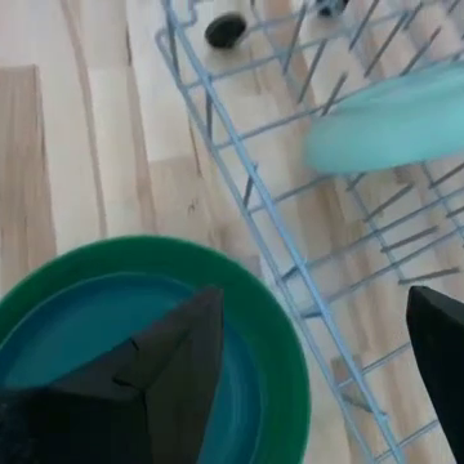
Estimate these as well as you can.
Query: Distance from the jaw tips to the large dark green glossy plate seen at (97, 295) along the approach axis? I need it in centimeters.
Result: 19.5
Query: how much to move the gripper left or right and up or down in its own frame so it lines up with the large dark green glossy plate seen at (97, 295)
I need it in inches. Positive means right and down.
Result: -6.1, 4.1
